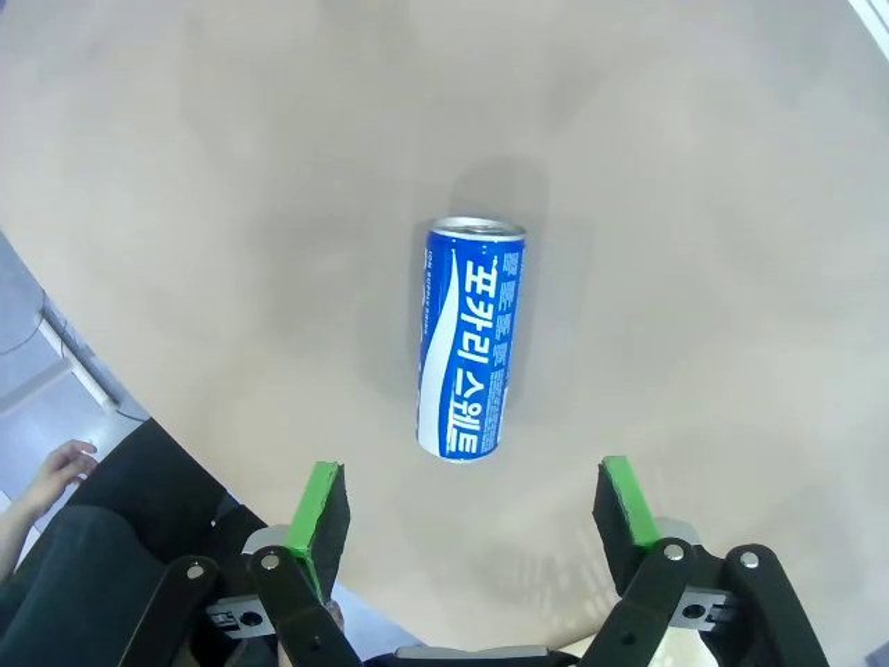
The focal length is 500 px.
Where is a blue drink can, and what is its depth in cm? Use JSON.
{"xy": [474, 263], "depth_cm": 24.0}
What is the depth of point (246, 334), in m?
0.336
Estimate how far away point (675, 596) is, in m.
0.079
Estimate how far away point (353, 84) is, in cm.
26.1
